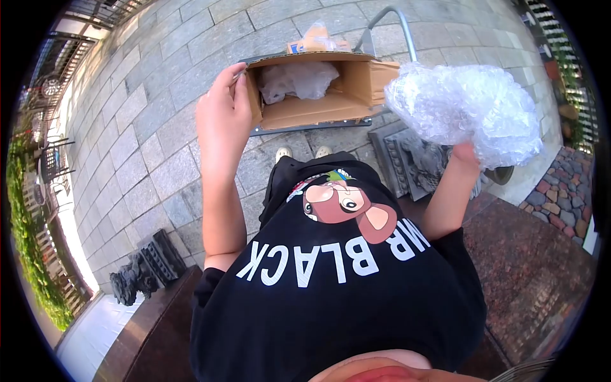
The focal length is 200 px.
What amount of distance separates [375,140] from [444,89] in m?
1.303

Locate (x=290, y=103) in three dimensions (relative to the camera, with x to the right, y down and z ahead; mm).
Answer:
(-35, -171, 376)

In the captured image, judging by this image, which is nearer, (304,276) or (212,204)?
(304,276)

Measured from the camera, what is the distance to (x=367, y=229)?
248 mm

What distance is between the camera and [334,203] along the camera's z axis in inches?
12.51

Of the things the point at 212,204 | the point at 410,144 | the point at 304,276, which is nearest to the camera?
the point at 304,276

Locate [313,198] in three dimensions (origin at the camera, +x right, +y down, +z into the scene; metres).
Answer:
(0.010, 0.018, 0.331)

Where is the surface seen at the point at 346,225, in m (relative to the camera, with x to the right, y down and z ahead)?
(0.054, 0.053, 0.267)

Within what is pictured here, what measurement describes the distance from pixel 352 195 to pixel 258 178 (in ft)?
4.202

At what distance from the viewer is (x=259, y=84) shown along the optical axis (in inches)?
14.30

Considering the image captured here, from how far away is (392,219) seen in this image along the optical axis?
25.4 cm

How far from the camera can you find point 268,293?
0.199 metres

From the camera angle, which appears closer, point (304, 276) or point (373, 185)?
point (304, 276)

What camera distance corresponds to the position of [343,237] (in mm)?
245

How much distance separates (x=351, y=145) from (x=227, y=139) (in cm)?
132.5

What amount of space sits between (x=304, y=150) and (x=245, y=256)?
1257mm

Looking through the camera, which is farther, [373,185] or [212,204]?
[373,185]

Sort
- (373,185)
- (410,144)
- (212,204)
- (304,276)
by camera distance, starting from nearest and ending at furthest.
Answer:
1. (304,276)
2. (212,204)
3. (373,185)
4. (410,144)

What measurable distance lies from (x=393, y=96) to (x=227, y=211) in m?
0.266

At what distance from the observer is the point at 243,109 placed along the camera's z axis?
0.736 ft

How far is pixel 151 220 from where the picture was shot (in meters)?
1.608

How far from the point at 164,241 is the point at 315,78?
80.99 inches

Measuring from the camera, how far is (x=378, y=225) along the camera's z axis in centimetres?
25.0
